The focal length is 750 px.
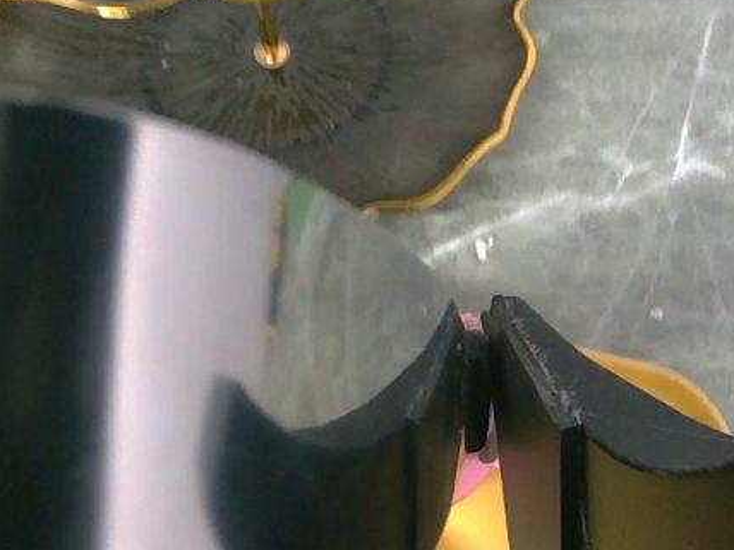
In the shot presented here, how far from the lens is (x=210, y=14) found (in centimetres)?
36.5

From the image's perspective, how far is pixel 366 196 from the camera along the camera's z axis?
317 millimetres

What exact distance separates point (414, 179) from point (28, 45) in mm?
184

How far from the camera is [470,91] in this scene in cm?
31.6

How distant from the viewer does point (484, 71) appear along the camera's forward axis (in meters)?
0.318

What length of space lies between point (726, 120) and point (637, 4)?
0.258 ft

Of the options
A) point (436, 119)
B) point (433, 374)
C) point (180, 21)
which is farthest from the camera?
point (180, 21)

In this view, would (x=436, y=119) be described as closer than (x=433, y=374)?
No

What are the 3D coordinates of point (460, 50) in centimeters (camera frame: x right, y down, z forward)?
(4.2, -10.2, 33.0)

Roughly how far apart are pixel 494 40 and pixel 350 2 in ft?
0.269

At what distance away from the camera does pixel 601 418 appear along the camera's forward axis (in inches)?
3.16

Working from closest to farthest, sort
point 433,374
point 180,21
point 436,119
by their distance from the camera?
point 433,374, point 436,119, point 180,21

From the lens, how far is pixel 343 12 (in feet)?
1.183

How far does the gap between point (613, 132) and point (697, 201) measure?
4.9 centimetres

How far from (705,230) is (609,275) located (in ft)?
0.163

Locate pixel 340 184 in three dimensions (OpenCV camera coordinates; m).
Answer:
(-0.011, -0.040, 0.322)

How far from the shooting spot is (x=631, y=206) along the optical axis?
323mm

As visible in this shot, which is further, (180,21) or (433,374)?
(180,21)

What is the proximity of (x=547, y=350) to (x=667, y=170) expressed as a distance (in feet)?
0.849

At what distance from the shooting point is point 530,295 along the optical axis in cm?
30.9

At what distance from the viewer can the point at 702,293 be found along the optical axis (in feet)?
1.006

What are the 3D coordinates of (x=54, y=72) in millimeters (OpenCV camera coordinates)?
(-140, -91, 334)
